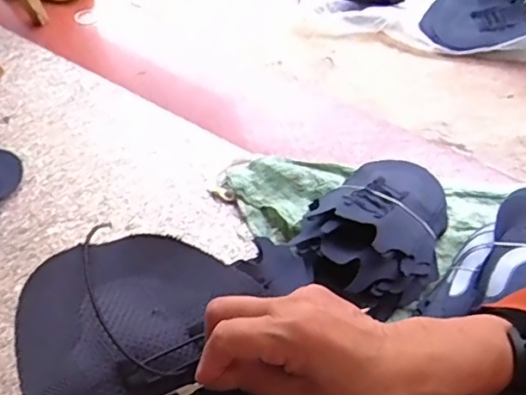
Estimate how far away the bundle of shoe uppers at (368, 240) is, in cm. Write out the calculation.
Edge pixels: (315, 282), (442, 187)
Physical span ≈ 27.5 cm
Span in the image = sqrt((442 - 315)^2 + (282 - 187)^2) = 159 px
Focal length ≈ 540 px
Distance = focal length * physical span / span in the image = 540 * 27.5 / 159 = 93.4 cm
